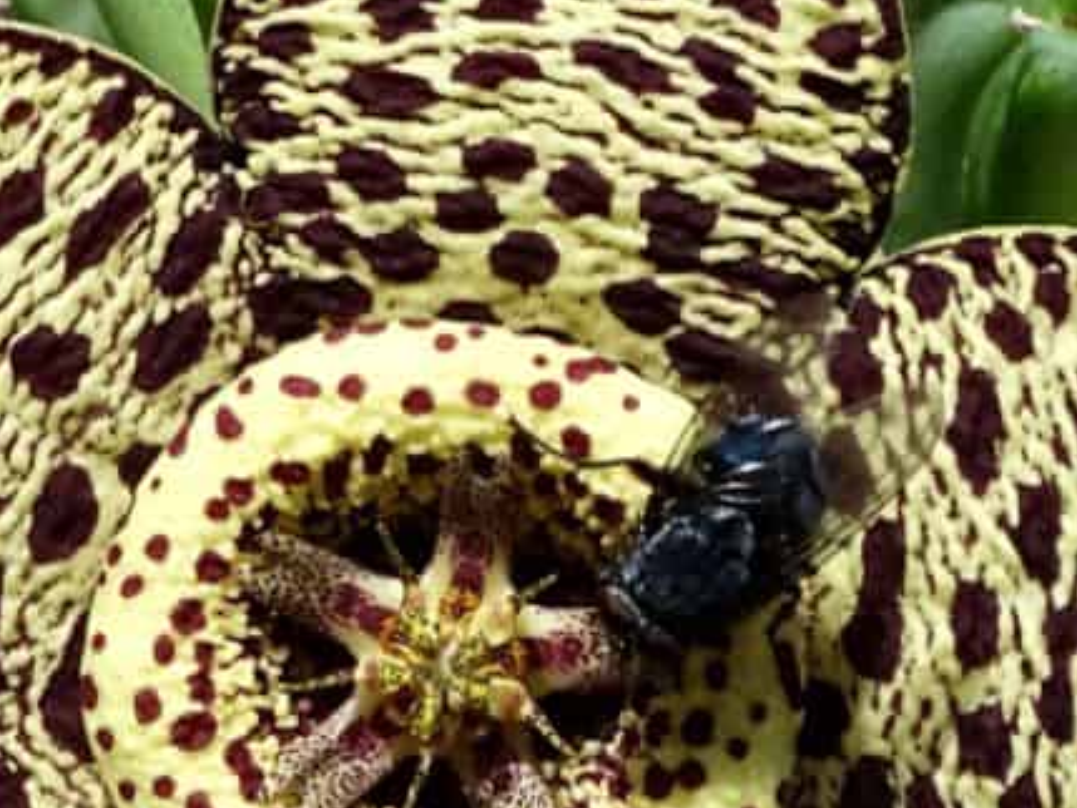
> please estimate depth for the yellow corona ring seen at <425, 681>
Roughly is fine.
Looking through the camera, the yellow corona ring seen at <425, 681> is about 16 cm away.
